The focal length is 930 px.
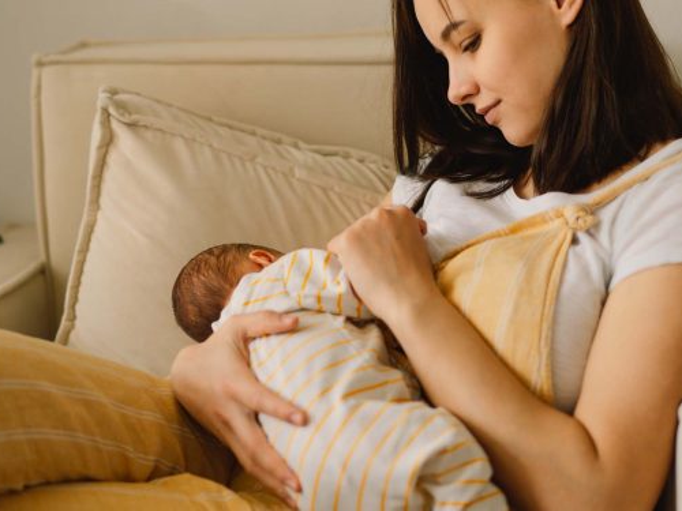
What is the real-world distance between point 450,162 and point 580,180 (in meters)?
0.25

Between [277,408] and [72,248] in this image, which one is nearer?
[277,408]

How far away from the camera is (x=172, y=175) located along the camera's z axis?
56.7 inches

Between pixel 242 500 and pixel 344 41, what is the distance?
98cm

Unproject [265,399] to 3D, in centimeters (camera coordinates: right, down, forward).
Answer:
(-8, 15, 96)

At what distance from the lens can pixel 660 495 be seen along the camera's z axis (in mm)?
911

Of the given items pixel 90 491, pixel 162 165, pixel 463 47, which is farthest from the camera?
pixel 162 165

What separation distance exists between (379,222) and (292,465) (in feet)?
1.00

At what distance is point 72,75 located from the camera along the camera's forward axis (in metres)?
1.62

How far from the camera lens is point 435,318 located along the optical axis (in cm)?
96

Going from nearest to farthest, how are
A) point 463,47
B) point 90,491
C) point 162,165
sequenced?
point 90,491
point 463,47
point 162,165

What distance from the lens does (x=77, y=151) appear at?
1622 millimetres

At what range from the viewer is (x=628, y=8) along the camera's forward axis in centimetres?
108

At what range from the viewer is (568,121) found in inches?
43.1

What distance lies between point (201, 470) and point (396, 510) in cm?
34

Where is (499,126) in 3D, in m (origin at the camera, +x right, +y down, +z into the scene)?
(0.20, -0.16, 1.14)

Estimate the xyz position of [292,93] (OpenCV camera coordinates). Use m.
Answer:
(-0.08, -0.28, 1.59)

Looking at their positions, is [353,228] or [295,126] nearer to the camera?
[353,228]

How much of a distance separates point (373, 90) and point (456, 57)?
466 millimetres

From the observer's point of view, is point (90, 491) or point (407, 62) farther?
point (407, 62)

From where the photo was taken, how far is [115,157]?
148 cm

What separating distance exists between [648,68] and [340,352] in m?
0.51

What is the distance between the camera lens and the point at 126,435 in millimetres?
995
